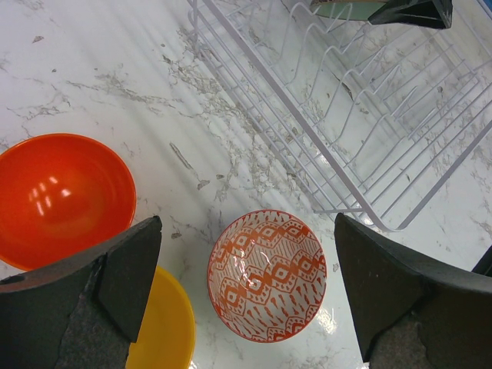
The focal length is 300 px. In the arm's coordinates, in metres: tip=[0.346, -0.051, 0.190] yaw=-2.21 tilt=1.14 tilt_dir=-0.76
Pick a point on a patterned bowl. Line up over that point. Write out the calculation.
Patterned bowl: pixel (267, 274)
Going straight down, the gripper lands at: (206, 243)
Gap right in the image ≈ 0.065 m
Gap up in the image ≈ -0.032 m
Image right, in the arm's axes = (cos(yaw), sin(yaw)) = (cos(-2.21), sin(-2.21)) = (-0.597, -0.803)
Image up, in the arm's axes = (-sin(yaw), cos(yaw)) = (0.803, -0.597)
Move = gap right × image right + gap up × image up = 0.065 × (-0.597, -0.803) + (-0.032) × (0.803, -0.597) = (-0.065, -0.033) m
Goal = tip + move = (0.346, -0.051) + (-0.065, -0.033) = (0.281, -0.084) m
Distance to move = √((-0.065)² + (-0.033)²) = 0.073 m
Lined up before moving (within 0.02 m)? 0.073 ≥ 0.02, so no
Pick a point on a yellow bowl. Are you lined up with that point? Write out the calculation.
Yellow bowl: pixel (165, 324)
Going straight down, the gripper lands at: (206, 243)
Gap right in the image ≈ -0.038 m
Gap up in the image ≈ -0.070 m
Image right, in the arm's axes = (cos(yaw), sin(yaw)) = (cos(-2.21), sin(-2.21)) = (-0.597, -0.803)
Image up, in the arm's axes = (-sin(yaw), cos(yaw)) = (0.803, -0.597)
Move = gap right × image right + gap up × image up = -0.038 × (-0.597, -0.803) + (-0.070) × (0.803, -0.597) = (-0.034, 0.072) m
Goal = tip + move = (0.346, -0.051) + (-0.034, 0.072) = (0.312, 0.021) m
Distance to move = √((-0.034)² + 0.072²) = 0.080 m
Lined up (within 0.02 m)? 0.080 ≥ 0.02, so no
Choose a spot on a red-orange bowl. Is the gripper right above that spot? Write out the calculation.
Red-orange bowl: pixel (62, 196)
Going straight down, the gripper lands at: (206, 243)
Gap right in the image ≈ -0.132 m
Gap up in the image ≈ 0.037 m
Image right, in the arm's axes = (cos(yaw), sin(yaw)) = (cos(-2.21), sin(-2.21)) = (-0.597, -0.803)
Image up, in the arm's axes = (-sin(yaw), cos(yaw)) = (0.803, -0.597)
Move = gap right × image right + gap up × image up = -0.132 × (-0.597, -0.803) + 0.037 × (0.803, -0.597) = (0.109, 0.084) m
Goal = tip + move = (0.346, -0.051) + (0.109, 0.084) = (0.455, 0.033) m
Distance to move = √(0.109² + 0.084²) = 0.138 m
Lined up (within 0.02 m)? 0.138 ≥ 0.02, so no
